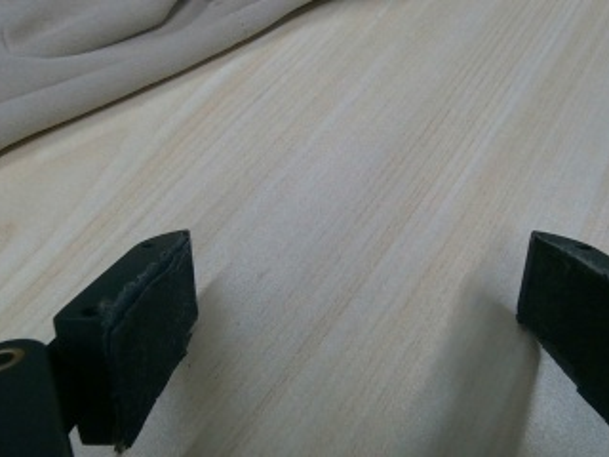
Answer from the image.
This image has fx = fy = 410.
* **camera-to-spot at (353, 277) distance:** 0.11 m
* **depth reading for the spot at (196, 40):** 0.15 m
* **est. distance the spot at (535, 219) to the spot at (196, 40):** 0.13 m
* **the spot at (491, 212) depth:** 0.12 m
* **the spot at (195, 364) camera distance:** 0.10 m
